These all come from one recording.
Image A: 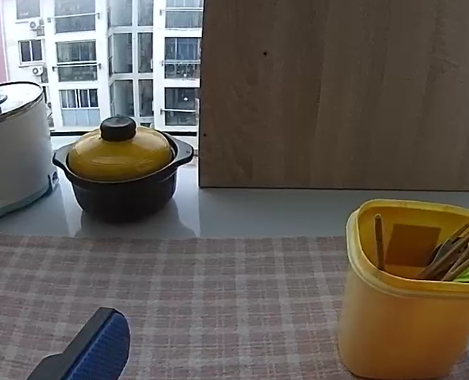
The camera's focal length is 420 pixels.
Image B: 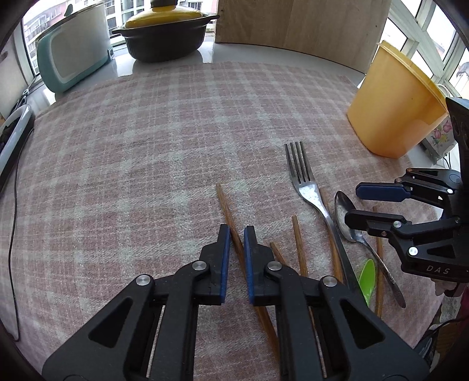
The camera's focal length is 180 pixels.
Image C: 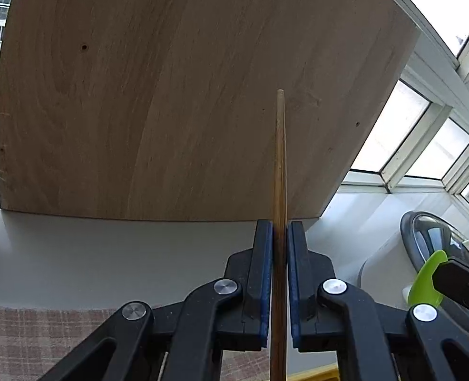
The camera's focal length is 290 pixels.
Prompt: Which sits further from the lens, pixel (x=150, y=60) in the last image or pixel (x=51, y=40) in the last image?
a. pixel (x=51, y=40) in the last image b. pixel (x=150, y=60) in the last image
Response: b

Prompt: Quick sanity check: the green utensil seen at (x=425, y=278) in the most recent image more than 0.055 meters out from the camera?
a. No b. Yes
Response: b

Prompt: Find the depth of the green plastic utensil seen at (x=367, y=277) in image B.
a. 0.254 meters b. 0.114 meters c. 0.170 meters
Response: b

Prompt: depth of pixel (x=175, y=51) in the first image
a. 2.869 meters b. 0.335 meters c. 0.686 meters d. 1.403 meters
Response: c

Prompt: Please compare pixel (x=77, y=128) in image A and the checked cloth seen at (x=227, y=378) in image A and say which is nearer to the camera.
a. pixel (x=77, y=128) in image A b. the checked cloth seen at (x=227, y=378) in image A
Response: b

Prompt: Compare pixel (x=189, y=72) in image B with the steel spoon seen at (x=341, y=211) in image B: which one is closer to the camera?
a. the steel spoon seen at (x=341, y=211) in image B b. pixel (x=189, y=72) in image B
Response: a

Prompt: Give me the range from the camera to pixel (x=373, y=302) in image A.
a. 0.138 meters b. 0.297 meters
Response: b

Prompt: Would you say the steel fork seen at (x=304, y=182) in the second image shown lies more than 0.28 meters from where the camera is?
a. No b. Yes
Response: a

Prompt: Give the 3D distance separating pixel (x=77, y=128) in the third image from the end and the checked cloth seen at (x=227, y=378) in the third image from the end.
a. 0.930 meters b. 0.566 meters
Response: b

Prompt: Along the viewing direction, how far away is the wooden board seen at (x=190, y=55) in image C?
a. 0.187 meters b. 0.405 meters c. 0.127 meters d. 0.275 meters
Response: d

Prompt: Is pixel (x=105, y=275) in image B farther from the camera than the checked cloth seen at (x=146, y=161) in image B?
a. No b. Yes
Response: a

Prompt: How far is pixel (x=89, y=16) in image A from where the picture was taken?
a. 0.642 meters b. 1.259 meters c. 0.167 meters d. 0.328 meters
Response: a

